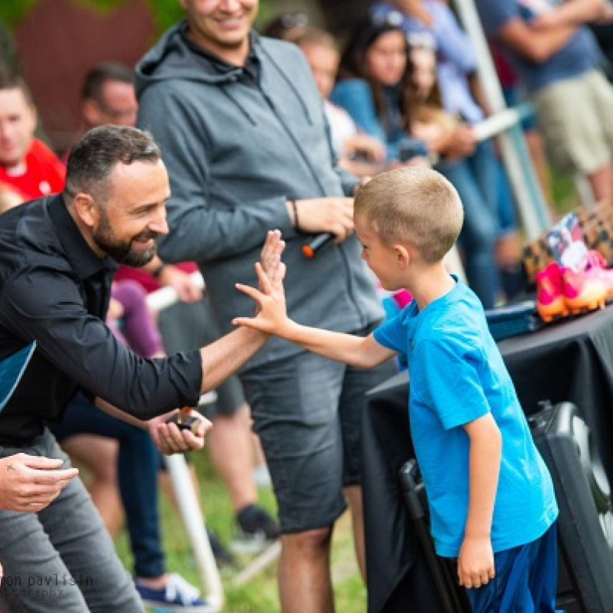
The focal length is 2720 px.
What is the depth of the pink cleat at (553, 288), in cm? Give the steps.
Endpoints: (546, 266), (556, 320)
Real size: about 15.8 cm
Size in the image = sqrt((556 - 546)^2 + (320 - 266)^2) = 55 px
Depth = focal length * real size / size in the image = 2720 * 15.8 / 55 = 781.4 cm
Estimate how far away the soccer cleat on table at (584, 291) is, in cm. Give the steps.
Endpoints: (562, 291), (608, 291)
Real size: about 13.0 cm
Size in the image = 608 - 562 = 46 px
Depth = focal length * real size / size in the image = 2720 * 13.0 / 46 = 768.7 cm
